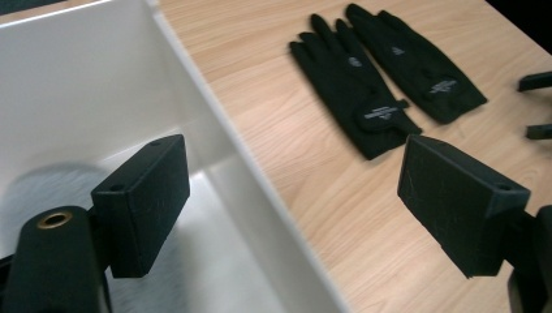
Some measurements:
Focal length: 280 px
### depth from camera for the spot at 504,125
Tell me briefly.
37.1 cm from the camera.

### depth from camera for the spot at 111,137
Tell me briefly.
24.7 cm from the camera.

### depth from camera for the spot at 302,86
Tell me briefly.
34.5 cm from the camera.

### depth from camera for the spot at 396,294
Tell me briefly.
25.8 cm from the camera.

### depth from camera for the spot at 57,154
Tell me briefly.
23.1 cm from the camera.

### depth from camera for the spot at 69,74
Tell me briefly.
18.0 cm from the camera.

